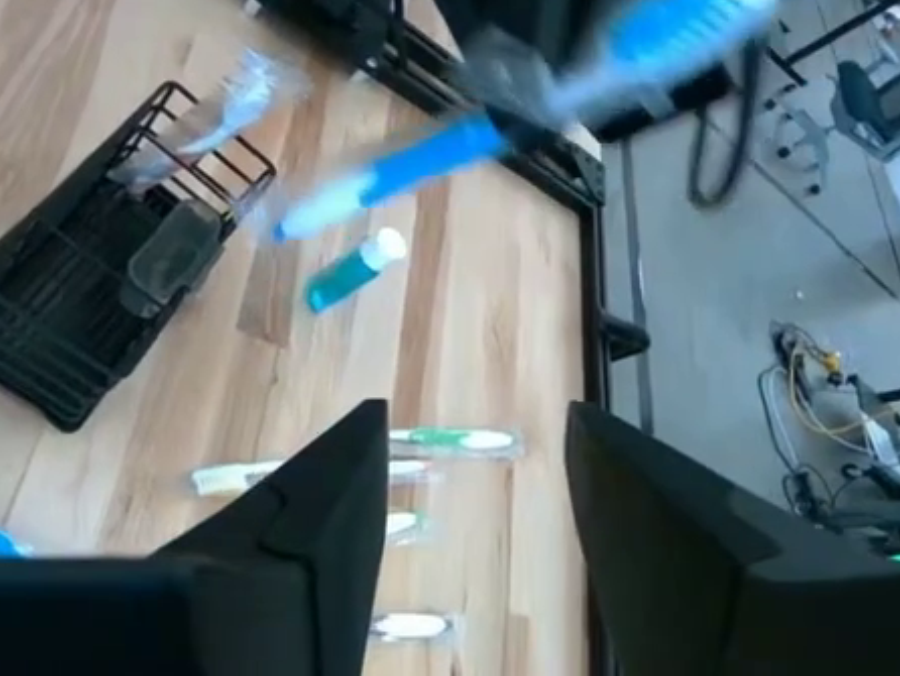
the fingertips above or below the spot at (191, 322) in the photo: below
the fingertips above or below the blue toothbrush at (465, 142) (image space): below
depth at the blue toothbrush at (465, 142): 180 mm
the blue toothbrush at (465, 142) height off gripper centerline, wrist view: 37 mm up
